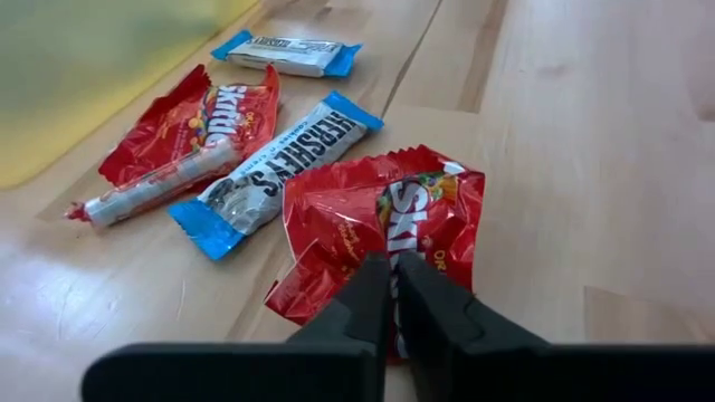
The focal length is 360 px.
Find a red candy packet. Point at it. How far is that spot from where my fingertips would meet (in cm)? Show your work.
Where the fingertips would meet: pixel (394, 267), depth ≈ 11.0 cm
Red candy packet: pixel (393, 202), depth ≈ 11.4 cm
Ahead = object depth − fingertip depth = 11.4 − 11.0 = 0.4 cm
Right of the fingertips ≈ 0.0 cm
Down from the fingertips ≈ -2.0 cm
Distance = √(ahead² + right² + down²) = √(0.4² + 0.0² + (-2.0)²) = 2.0 cm
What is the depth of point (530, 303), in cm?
10.9
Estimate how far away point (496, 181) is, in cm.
14.2
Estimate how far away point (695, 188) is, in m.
0.129
